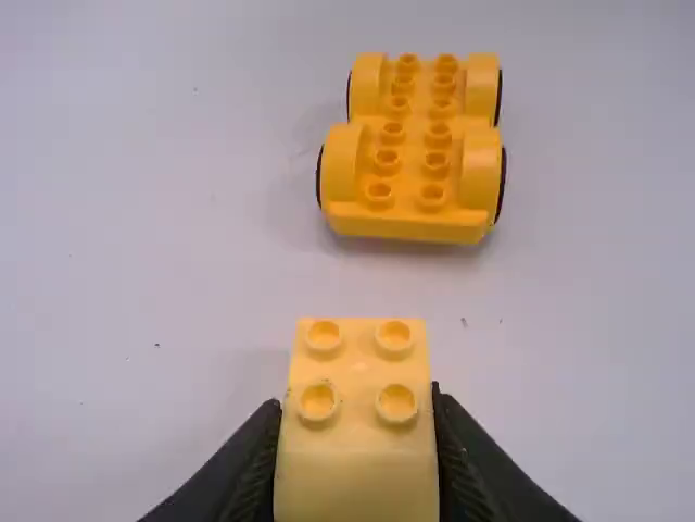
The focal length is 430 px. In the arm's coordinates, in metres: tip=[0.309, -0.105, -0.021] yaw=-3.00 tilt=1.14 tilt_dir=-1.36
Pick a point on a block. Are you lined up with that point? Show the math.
Block: pixel (358, 445)
Going straight down, the gripper lands at: (358, 419)
Error right in the image ~ 0.001 m
Error up in the image ~ -0.007 m
Image right, in the arm's axes = (cos(yaw), sin(yaw)) = (cos(-3.00), sin(-3.00)) = (-0.990, -0.141)
Image up, in the arm's axes = (-sin(yaw), cos(yaw)) = (0.141, -0.990)
Move = error right * image right + error up * image up = 0.001 * (-0.990, -0.141) + (-0.007) * (0.141, -0.990) = (-0.002, 0.007) m
Goal = tip + move = (0.309, -0.105) + (-0.002, 0.007) = (0.307, -0.098) m
Distance to move = sqrt((-0.002)**2 + 0.007**2) = 0.007 m
Lined up (within 0.02 m)? 0.007 < 0.02, so yes
